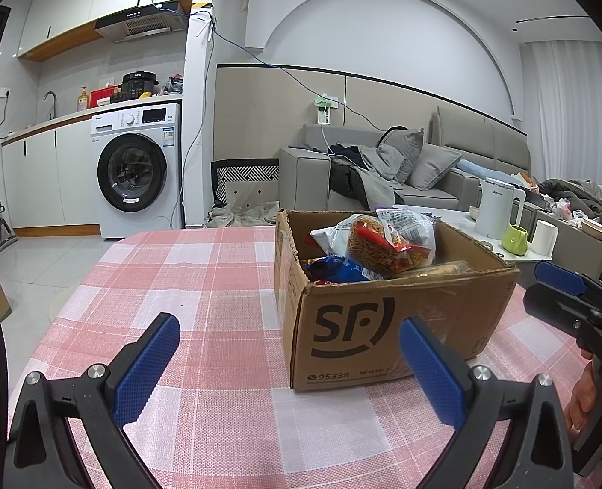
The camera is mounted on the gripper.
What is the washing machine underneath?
The kitchen counter.
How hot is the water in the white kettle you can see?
I can't tell the water's temperature, or even whether there is any in the kettle, from a photo.
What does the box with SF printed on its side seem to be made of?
It seems to be made of brown cardboard.
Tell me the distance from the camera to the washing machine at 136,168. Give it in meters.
Depth: 1.493 m.
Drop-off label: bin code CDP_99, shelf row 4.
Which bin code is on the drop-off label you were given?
The bin code on the label is CDP_99.
